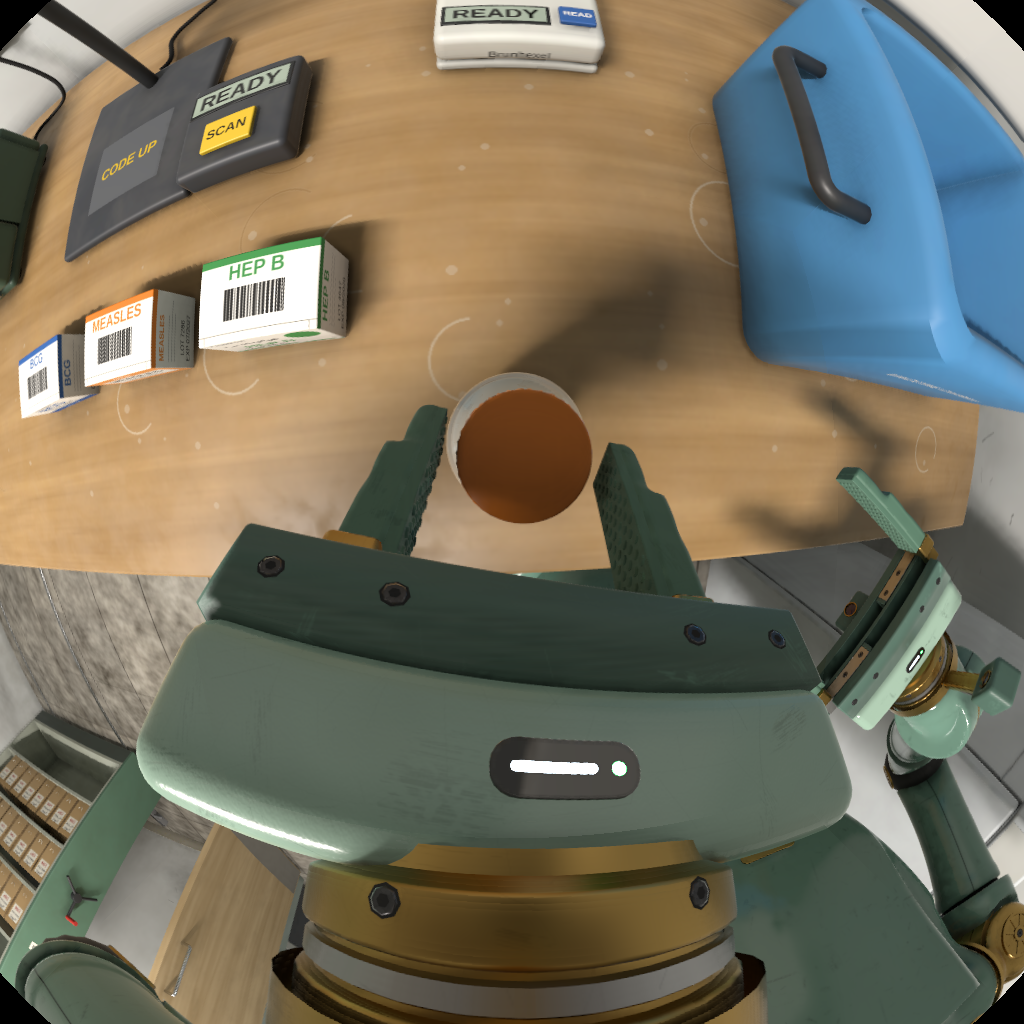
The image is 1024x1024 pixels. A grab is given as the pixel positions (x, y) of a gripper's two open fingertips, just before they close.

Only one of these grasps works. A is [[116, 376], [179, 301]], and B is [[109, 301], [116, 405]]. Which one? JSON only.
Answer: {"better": "B", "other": "too_narrow"}

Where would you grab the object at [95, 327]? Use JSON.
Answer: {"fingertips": [[138, 289], [145, 395]]}

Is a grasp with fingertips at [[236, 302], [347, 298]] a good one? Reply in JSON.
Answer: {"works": false, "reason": "finger_hits_object"}

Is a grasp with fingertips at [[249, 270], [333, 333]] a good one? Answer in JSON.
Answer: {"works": false, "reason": "too_narrow"}

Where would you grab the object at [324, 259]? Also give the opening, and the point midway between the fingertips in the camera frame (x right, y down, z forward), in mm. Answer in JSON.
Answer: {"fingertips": [[284, 362], [295, 239]], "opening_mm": 83, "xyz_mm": [-140, -134, 211]}

